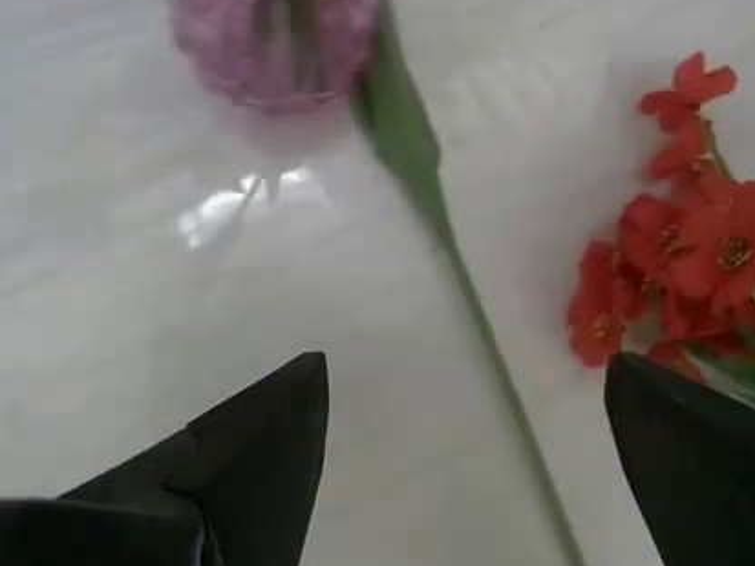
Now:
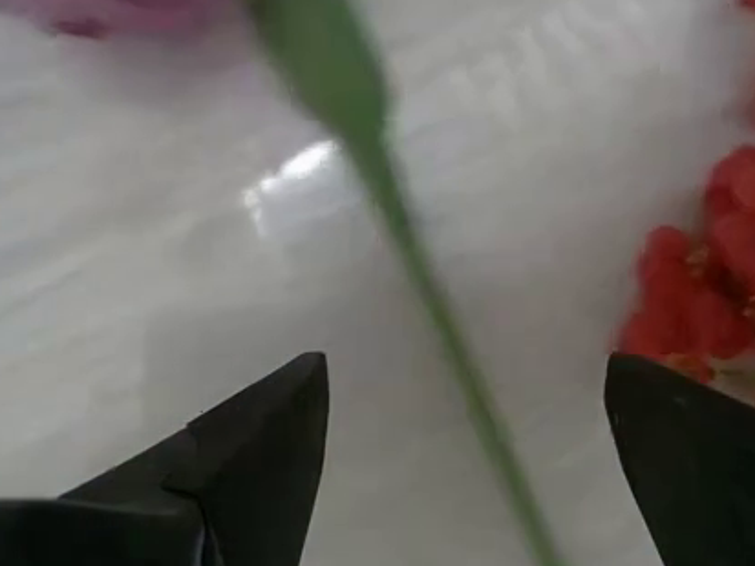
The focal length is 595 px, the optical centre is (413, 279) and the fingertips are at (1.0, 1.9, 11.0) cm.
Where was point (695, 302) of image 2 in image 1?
[613, 286]
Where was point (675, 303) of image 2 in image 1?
[603, 287]
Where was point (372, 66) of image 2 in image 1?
[429, 140]
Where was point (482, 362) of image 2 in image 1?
[490, 323]
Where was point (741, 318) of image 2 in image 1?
[638, 295]
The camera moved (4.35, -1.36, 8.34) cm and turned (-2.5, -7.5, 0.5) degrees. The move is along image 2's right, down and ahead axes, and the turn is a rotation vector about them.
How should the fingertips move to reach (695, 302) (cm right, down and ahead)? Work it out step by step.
In image 1: (613, 286)
Lens distortion: small
Without the rotation = (613, 286) rotated by (2.5, 7.5, -0.5) degrees = (704, 257)
Shift in y = 257 - 302 = -45 px
Pixels from centre = 257 - 279 = -22 px
Depth = (focal length · move down - pixels from centre · move ahead) / shift = (595 · (-1.36) - (-22) · 8.34) / (-45) = (-809.2 - (-183.48)) / (-45) = -625.72 / (-45) = 13.9 cm
Right of the camera = (x - centre x) · depth / focal length = (695 - 413) · 13.9 / 595 = 6.6 cm
Down from the camera = (y - centre y) · depth / focal length = (302 - 279) · 13.9 / 595 = 0.5 cm
Offset = (right, down, depth) - fingertips = (6.6, 0.5, 13.9) - (1.0, 1.9, 11.0) = (5.6, -1.4, 2.9) cm
Is that point where the fingertips would close? no
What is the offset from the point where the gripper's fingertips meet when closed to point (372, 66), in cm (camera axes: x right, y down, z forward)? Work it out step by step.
In image 1: (429, 140)
Lens distortion: small
Without the rotation = (429, 140) rotated by (2.5, 7.5, -0.5) degrees = (507, 110)
Shift in x = 507 - 372 = 135 px
Pixels from centre = 507 - 413 = 94 px
Depth = (focal length · move right - pixels from centre · move ahead) / shift = (595 · 4.35 - 94 · 8.34) / 135 = (2588.25 - 783.96) / 135 = 1804.29 / 135 = 13.4 cm
Right of the camera = (x - centre x) · depth / focal length = (372 - 413) · 13.4 / 595 = -0.9 cm
Down from the camera = (y - centre y) · depth / focal length = (66 - 279) · 13.4 / 595 = -4.8 cm
Offset = (right, down, depth) - fingertips = (-0.9, -4.8, 13.4) - (1.0, 1.9, 11.0) = (-1.9, -6.7, 2.4) cm
Is that point where the fingertips would close? no
